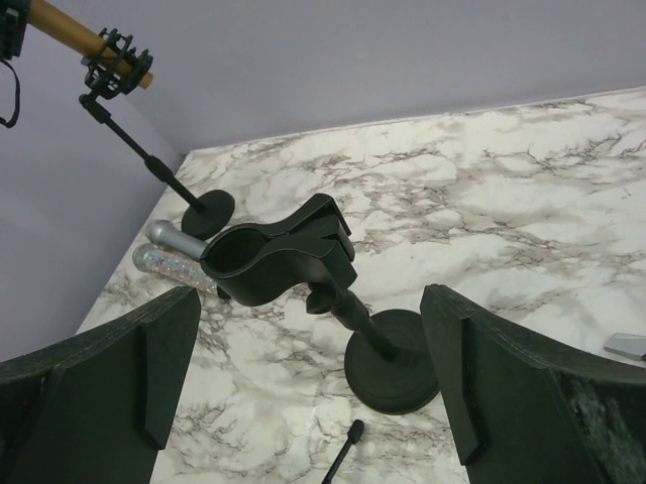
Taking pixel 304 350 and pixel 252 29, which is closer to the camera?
pixel 304 350

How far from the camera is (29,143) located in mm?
676

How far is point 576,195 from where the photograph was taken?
435 millimetres

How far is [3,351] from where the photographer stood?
0.644 metres

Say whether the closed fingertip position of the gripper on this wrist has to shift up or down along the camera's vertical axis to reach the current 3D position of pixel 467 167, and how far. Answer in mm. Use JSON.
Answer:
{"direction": "up", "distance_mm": 121}

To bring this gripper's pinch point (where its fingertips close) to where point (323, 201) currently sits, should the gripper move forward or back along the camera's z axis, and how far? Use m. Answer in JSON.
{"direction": "forward", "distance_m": 0.105}

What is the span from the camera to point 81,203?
74.8cm

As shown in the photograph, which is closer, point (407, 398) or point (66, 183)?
point (407, 398)

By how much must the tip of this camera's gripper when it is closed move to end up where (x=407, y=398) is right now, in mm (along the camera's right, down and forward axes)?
(85, 130, 232)

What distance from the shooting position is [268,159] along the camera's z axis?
0.740m

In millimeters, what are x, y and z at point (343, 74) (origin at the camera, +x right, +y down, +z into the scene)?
(28, -264, 613)

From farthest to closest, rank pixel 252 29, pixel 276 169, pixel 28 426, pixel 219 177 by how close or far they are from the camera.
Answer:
1. pixel 219 177
2. pixel 276 169
3. pixel 252 29
4. pixel 28 426

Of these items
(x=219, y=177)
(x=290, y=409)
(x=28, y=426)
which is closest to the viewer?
(x=28, y=426)

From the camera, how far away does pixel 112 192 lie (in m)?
0.799

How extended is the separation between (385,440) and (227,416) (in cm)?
19.7

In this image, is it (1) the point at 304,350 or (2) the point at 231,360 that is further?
(2) the point at 231,360

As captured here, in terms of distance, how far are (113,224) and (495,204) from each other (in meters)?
0.714

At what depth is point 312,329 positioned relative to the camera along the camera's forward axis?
1.600 feet

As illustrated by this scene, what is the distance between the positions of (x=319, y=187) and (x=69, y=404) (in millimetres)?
574

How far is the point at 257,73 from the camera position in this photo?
66.4 centimetres

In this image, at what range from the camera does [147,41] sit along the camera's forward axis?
68.1cm

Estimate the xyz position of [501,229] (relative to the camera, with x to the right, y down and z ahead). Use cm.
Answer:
(20.1, -1.7, 45.1)

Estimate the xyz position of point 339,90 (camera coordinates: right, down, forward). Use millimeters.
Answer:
(23, -250, 642)

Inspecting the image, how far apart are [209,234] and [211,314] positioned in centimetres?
15.7

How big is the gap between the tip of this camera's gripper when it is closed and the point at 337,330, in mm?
333

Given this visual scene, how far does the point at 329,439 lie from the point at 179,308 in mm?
332

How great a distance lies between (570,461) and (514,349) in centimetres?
2.3
